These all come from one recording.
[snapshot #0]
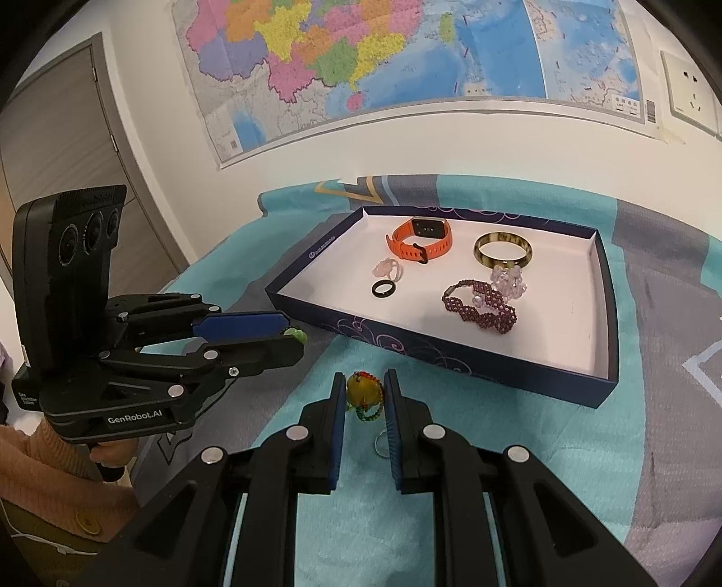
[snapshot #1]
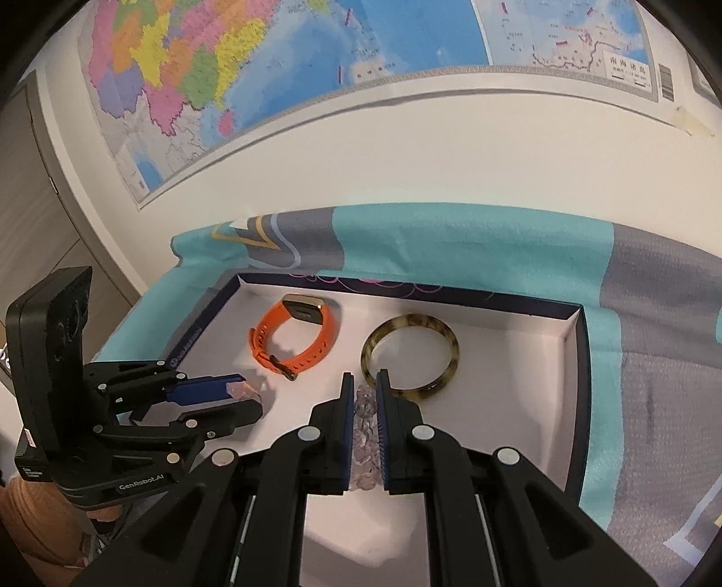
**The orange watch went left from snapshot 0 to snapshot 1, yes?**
yes

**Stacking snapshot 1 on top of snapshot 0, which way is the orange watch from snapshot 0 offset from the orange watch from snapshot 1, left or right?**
right

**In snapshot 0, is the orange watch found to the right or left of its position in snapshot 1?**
right

